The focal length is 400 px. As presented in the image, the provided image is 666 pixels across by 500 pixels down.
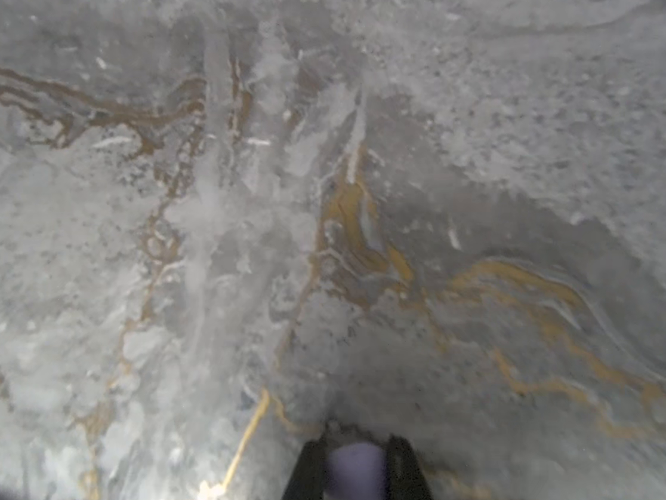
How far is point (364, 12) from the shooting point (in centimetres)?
10.3

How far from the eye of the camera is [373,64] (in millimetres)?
102

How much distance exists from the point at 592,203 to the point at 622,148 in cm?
1.5

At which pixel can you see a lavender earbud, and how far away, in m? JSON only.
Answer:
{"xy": [356, 477], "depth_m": 0.082}

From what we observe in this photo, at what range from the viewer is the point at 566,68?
0.323 feet

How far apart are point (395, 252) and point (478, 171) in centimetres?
2.9

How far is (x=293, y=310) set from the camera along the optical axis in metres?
0.10

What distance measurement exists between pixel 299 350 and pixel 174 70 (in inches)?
2.99

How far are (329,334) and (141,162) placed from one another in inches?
2.54

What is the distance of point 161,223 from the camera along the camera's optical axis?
107 millimetres

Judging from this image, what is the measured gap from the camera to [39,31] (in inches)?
4.31

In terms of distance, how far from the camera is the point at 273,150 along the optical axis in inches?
4.11

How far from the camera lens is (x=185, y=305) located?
10.6cm

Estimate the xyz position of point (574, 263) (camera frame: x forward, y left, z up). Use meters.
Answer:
(0.098, -0.062, -0.003)

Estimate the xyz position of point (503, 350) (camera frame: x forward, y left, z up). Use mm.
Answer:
(99, -43, -24)
